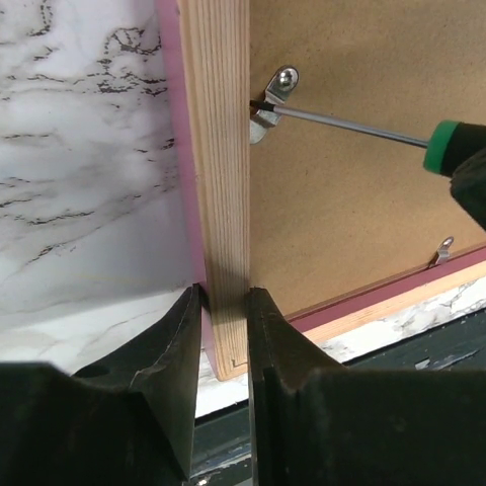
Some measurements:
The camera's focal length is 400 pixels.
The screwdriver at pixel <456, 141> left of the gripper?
no

